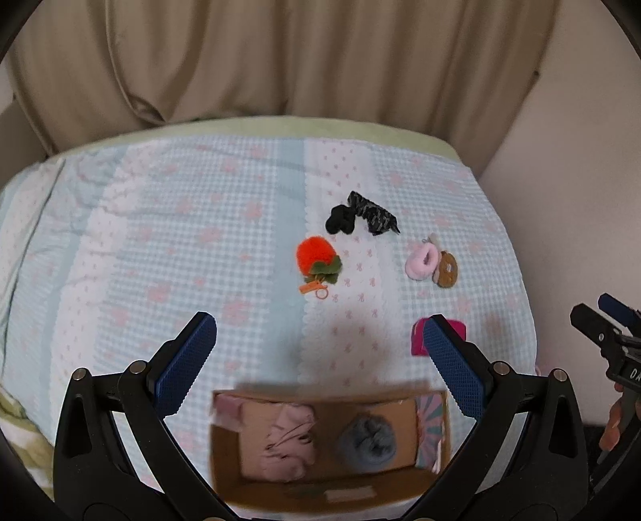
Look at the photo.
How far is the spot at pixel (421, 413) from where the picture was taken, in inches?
I'd say 13 inches.
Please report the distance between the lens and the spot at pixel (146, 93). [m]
Depth: 0.48 meters.
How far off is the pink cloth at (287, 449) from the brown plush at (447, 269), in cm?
They're about 47 centimeters apart.
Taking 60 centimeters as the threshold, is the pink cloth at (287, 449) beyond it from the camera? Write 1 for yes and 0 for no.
0
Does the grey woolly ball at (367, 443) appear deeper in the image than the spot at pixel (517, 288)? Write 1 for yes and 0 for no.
0
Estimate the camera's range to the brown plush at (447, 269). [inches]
Maybe 19 inches.
